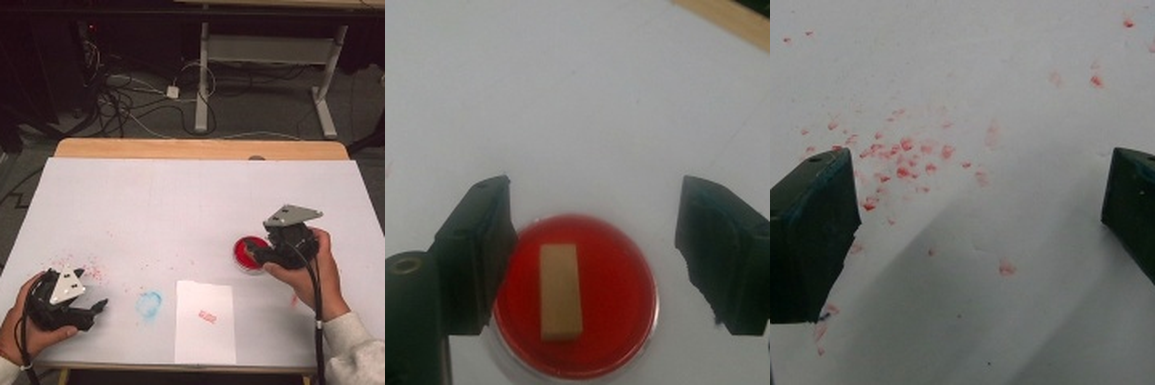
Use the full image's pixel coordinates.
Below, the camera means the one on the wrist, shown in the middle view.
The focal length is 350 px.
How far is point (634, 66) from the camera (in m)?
0.28
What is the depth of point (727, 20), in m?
0.36
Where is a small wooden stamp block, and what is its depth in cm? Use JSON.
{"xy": [560, 289], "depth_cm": 13.5}
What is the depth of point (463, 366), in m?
0.15
